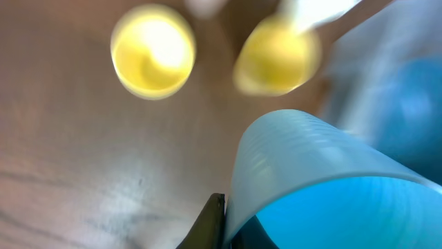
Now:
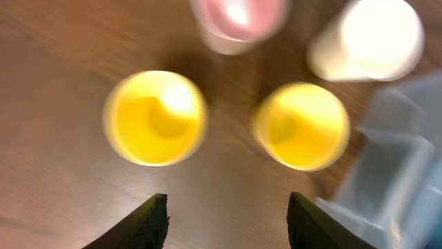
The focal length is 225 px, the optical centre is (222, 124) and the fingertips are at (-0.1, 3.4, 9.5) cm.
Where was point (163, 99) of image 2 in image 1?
[153, 54]
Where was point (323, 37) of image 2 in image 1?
out of view
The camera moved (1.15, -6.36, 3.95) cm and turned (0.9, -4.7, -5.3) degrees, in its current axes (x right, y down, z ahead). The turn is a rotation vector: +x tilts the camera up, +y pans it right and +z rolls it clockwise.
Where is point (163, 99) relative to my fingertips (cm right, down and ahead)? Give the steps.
In image 1: (153, 54)
Lens distortion: small
Corrected for the turn = (153, 54) rotated by (-0.9, 4.7, 5.3) degrees = (179, 54)
Shift in y = 54 - 99 = -45 px
Pixels from centre = 54 - 124 = -70 px
Depth = (focal length * move down - pixels from centre * move ahead) / shift = (225 * (-6.36) - (-70) * 3.95) / (-45) = (-1431 - (-276.5)) / (-45) = -1154.5 / (-45) = 25.7 cm
Right of the camera = (x - centre x) * depth / focal length = (163 - 222) * 25.7 / 225 = -6.7 cm
Down from the camera = (y - centre y) * depth / focal length = (99 - 124) * 25.7 / 225 = -2.9 cm
Offset = (right, down, depth) - fingertips = (-6.7, -2.9, 25.7) - (-0.1, 3.4, 9.5) = (-6.6, -6.3, 16.2) cm
Between the fingers? no
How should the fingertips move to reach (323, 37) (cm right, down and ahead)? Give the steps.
In image 1: out of view, so can't triangulate
Depth ~ 25.0 cm
Right of the camera ~ 11.3 cm
Down from the camera ~ -9.8 cm
Offset = (right, down, depth) - fingertips = (11.3, -9.8, 25.0) - (-0.1, 3.4, 9.5) = (11.4, -13.2, 15.5) cm
Between the fingers? no
